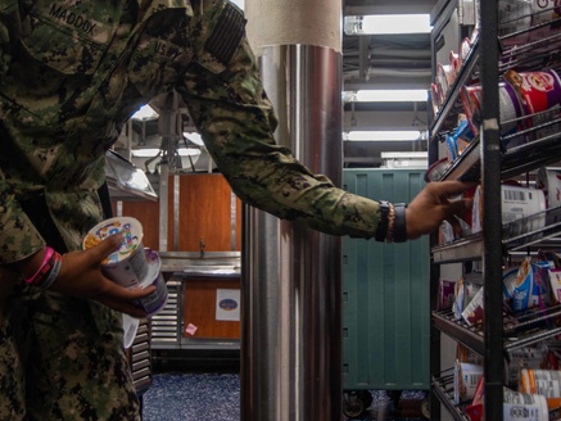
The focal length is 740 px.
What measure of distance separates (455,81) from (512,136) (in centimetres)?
42

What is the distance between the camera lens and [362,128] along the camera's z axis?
31.6 ft

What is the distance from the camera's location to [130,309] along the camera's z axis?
1313mm

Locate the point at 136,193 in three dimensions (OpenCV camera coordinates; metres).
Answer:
(-1.08, -0.14, 5.67)

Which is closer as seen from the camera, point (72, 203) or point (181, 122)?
point (72, 203)

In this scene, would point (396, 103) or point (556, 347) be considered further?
point (396, 103)

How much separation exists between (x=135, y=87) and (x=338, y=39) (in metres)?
0.80

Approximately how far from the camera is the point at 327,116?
208cm

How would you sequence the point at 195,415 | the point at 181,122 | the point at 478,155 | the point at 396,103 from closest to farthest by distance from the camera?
the point at 478,155, the point at 195,415, the point at 181,122, the point at 396,103

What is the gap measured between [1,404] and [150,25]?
0.75 meters

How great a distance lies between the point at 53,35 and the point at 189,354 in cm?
623

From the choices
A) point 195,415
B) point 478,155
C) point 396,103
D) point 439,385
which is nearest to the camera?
point 478,155

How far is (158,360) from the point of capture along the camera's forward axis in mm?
7463

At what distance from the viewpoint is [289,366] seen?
1989 millimetres

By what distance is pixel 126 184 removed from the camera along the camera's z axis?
5396 mm

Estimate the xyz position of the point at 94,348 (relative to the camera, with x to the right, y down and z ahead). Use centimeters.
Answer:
(-36, 26, 145)

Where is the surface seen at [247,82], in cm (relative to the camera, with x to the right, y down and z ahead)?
(-7, -29, 164)

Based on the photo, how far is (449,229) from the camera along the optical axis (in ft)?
5.81

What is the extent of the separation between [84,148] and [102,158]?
0.13 metres

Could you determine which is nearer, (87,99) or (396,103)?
(87,99)

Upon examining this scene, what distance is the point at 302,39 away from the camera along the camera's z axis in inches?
81.1

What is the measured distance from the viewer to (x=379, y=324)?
508cm

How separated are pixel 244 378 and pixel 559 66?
1181mm
